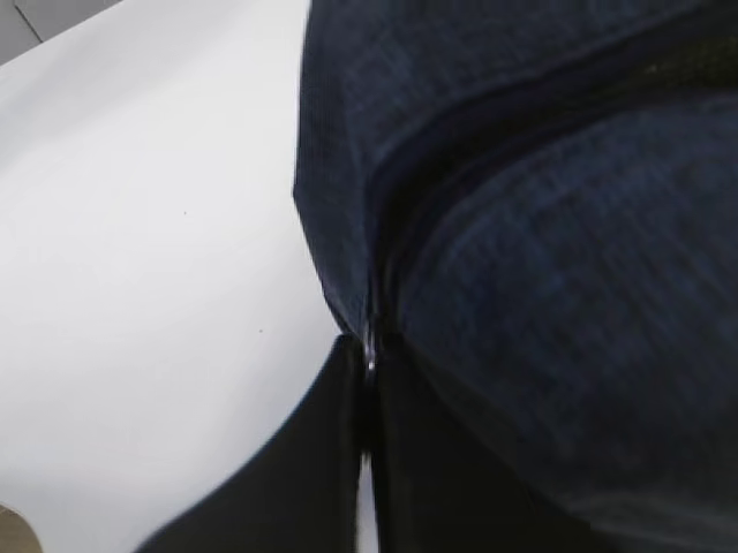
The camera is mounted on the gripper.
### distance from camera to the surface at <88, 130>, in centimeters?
45.4

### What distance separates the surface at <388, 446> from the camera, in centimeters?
7.9

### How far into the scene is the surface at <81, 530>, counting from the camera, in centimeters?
25.4

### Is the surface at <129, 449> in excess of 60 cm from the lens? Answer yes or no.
no

